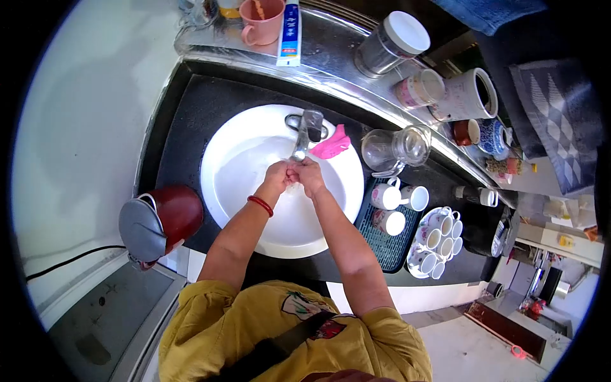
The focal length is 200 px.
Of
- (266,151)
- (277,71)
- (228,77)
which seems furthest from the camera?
(266,151)

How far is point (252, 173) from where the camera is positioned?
2.084 ft

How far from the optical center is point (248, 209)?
416 mm

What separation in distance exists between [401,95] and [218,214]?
58.8 centimetres

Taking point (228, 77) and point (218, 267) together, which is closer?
point (218, 267)

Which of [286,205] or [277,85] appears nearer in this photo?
[277,85]

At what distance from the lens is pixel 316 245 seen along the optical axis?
573 millimetres

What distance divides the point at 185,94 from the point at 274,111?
294 millimetres

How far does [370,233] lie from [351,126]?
0.347 m

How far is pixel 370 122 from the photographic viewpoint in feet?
1.781

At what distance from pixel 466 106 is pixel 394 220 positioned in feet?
1.220

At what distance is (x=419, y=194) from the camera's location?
0.540 m

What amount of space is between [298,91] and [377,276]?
50.7 cm

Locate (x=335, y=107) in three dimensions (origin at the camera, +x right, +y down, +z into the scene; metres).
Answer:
(0.071, -0.249, 0.537)

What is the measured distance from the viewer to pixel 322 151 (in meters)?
0.546

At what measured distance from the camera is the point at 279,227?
1.969 ft

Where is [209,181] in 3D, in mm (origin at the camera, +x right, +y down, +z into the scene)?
(-287, -30, 497)

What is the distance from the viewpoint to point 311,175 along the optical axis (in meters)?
0.477

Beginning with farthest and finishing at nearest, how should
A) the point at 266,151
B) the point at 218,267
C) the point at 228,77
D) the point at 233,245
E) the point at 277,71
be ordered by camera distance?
the point at 266,151 → the point at 228,77 → the point at 277,71 → the point at 233,245 → the point at 218,267

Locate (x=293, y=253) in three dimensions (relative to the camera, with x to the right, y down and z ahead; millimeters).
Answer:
(-52, 184, 561)

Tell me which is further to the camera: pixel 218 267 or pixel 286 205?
pixel 286 205

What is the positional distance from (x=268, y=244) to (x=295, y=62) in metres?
0.496

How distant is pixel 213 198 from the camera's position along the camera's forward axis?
50.4 cm
